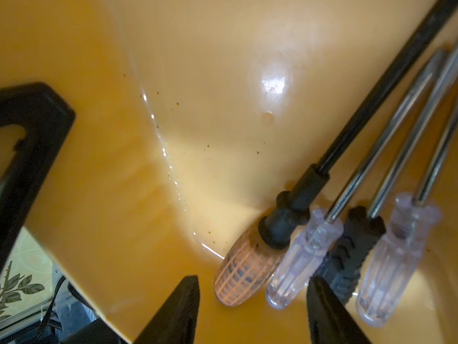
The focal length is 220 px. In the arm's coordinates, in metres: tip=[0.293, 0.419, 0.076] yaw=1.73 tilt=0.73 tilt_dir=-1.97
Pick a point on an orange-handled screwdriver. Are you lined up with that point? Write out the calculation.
Orange-handled screwdriver: at (244, 271)
Spot straight below the gripper: (272, 267)
Error right in the picture ~ -0.013 m
Error up in the picture ~ -0.004 m
Picture right, in the arm's axes = (cos(yaw), sin(yaw)) = (cos(1.73), sin(1.73)) = (-0.159, 0.987)
Picture up, in the arm's axes = (-sin(yaw), cos(yaw)) = (-0.987, -0.159)
Move = error right * picture right + error up * picture up = -0.013 * (-0.159, 0.987) + (-0.004) * (-0.987, -0.159) = (0.006, -0.012) m
Target = tip + move = (0.293, 0.419) + (0.006, -0.012) = (0.299, 0.407) m
Length of the move = sqrt(0.006**2 + (-0.012)**2) = 0.013 m
Lined up (within 0.02 m)? 0.013 < 0.02, so yes
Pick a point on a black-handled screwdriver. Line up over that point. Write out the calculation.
Black-handled screwdriver: at (350, 246)
Spot straight below the gripper: (272, 267)
Error right in the picture ~ 0.033 m
Error up in the picture ~ 0.014 m
Picture right, in the arm's axes = (cos(yaw), sin(yaw)) = (cos(1.73), sin(1.73)) = (-0.159, 0.987)
Picture up, in the arm's axes = (-sin(yaw), cos(yaw)) = (-0.987, -0.159)
Move = error right * picture right + error up * picture up = 0.033 * (-0.159, 0.987) + 0.014 * (-0.987, -0.159) = (-0.019, 0.030) m
Target = tip + move = (0.293, 0.419) + (-0.019, 0.030) = (0.274, 0.449) m
Length of the move = sqrt((-0.019)**2 + 0.030**2) = 0.036 m
Lined up before the move (within 0.02 m)? 0.036 >= 0.02, so no
